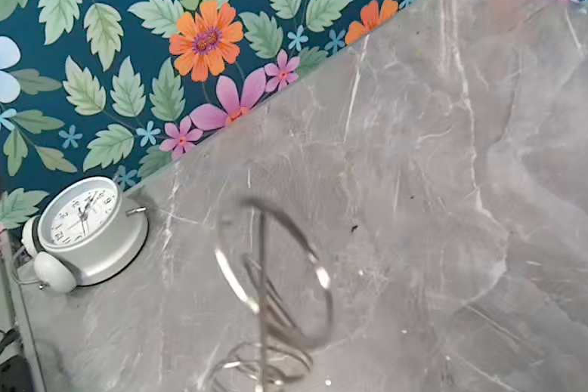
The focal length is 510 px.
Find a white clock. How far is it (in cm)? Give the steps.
Position in the image: (85, 239)
Endpoints: (36, 280), (125, 199)
Span in the image = √((125 - 36)² + (280 - 199)²) = 120 px
True span ≈ 12.2 cm
Depth = focal length · true span / span in the image = 510 · 12.2 / 120 = 51.9 cm
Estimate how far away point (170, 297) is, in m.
0.517
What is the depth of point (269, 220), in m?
0.536
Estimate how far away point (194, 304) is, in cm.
50.1
